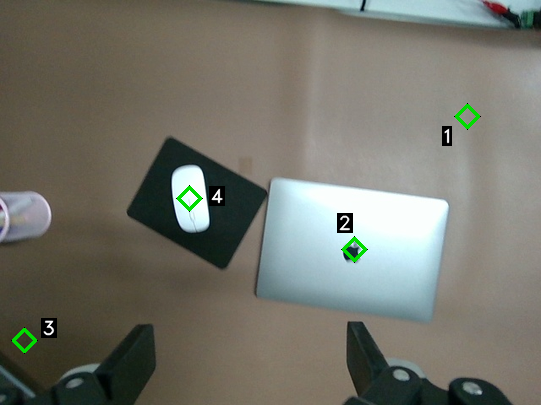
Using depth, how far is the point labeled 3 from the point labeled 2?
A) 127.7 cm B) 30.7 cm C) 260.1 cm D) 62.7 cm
D) 62.7 cm
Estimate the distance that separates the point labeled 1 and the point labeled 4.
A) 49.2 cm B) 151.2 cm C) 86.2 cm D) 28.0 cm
A) 49.2 cm
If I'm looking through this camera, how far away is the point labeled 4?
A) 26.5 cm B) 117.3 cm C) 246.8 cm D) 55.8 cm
D) 55.8 cm
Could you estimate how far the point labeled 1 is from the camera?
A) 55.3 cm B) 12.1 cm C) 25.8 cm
A) 55.3 cm
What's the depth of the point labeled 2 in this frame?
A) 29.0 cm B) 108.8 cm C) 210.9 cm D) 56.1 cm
D) 56.1 cm
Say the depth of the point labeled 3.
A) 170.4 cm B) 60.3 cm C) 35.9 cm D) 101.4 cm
B) 60.3 cm
